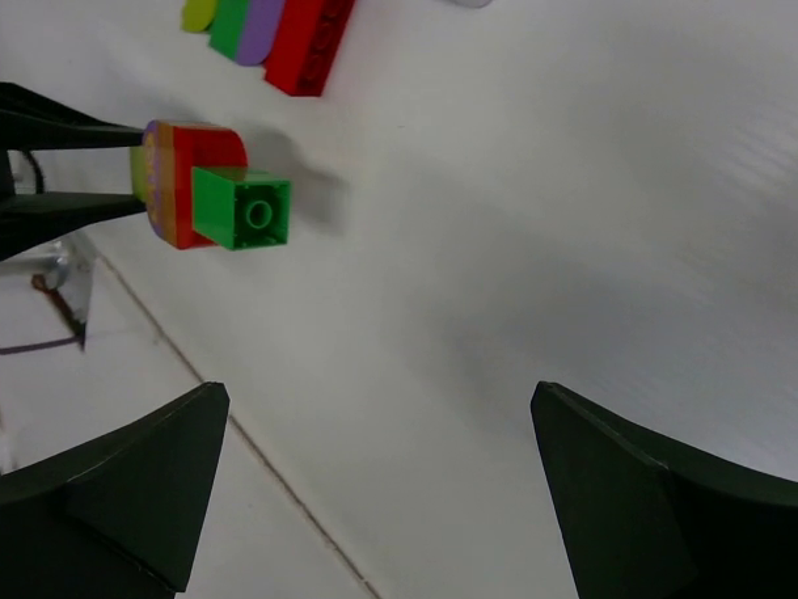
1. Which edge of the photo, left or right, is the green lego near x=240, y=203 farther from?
right
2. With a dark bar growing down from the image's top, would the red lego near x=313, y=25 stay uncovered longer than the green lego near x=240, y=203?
no
